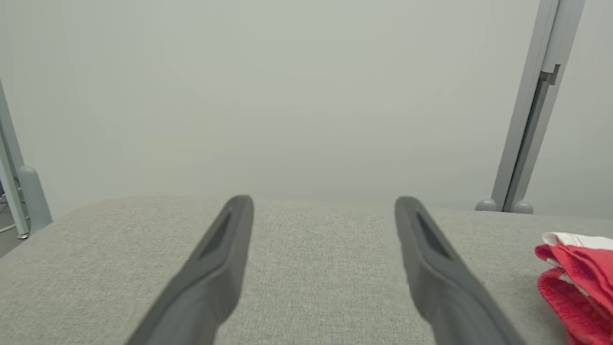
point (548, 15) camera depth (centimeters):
58.2
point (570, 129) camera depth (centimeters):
64.8
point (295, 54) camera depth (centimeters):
66.8
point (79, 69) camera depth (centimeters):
74.2
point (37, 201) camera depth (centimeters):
90.5
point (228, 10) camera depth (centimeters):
65.5
